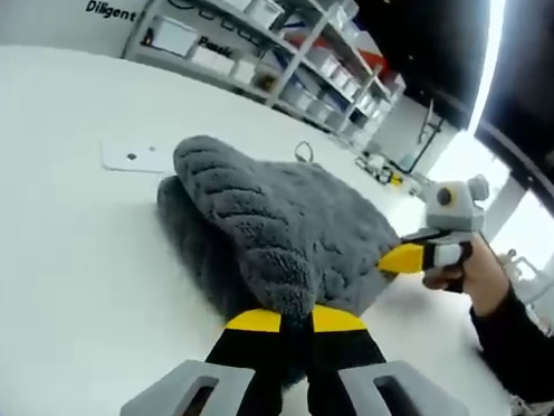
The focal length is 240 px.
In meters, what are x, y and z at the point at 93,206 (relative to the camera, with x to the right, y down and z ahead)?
(-0.131, 0.000, 0.130)

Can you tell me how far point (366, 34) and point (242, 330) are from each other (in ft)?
14.970

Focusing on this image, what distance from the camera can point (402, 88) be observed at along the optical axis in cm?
435.0

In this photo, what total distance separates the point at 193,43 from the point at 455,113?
5521mm

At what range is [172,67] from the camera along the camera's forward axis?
188.6cm

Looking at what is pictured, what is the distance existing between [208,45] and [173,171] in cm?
251.2

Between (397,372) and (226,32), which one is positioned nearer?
(397,372)

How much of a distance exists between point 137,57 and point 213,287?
238.4 centimetres

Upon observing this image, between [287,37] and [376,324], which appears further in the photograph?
[287,37]

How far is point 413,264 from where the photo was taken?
19.1 cm

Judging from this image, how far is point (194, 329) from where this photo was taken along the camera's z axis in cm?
11.1

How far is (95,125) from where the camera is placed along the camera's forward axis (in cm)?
19.9

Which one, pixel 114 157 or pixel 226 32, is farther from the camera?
pixel 226 32

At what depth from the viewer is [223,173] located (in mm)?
136

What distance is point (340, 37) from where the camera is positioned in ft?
7.169

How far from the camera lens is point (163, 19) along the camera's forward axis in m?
1.267

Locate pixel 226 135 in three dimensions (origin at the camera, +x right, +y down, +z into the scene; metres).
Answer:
(-0.090, -0.125, 0.394)
